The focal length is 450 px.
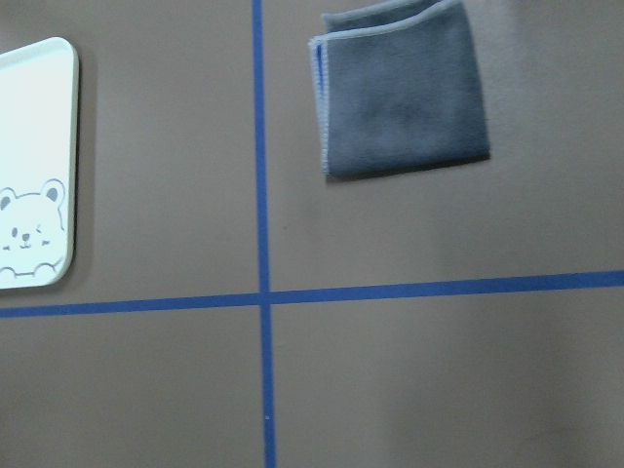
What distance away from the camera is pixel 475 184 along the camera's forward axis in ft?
1.064

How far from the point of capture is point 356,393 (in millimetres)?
333

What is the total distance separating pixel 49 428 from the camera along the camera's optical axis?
1.420 feet

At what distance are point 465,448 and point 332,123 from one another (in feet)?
0.838

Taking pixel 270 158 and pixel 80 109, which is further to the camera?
pixel 80 109

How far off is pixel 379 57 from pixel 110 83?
0.927 feet

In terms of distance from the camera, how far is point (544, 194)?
30.8cm

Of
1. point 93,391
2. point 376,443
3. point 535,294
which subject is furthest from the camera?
point 93,391

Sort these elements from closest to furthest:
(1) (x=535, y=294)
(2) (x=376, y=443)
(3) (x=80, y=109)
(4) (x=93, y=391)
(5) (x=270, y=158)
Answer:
(1) (x=535, y=294)
(2) (x=376, y=443)
(5) (x=270, y=158)
(4) (x=93, y=391)
(3) (x=80, y=109)

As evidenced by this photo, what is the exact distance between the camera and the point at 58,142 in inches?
18.79

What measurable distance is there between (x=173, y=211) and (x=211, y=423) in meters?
0.188

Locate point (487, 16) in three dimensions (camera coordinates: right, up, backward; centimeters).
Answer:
(13.1, 16.2, -33.7)

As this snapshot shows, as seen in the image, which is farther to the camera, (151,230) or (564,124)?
(151,230)

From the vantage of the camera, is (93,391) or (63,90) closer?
(93,391)

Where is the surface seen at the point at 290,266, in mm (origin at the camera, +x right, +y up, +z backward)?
(-19, -28, -366)

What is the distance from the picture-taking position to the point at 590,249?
29.4 cm

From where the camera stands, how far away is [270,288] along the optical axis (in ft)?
1.212

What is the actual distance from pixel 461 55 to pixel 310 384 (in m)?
0.274

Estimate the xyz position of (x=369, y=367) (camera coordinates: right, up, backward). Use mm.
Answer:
(41, -99, -333)

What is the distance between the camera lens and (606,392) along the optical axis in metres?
0.280

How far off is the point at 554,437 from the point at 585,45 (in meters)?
0.264

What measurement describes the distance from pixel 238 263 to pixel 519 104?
0.249 m

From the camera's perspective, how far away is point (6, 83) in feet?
1.711
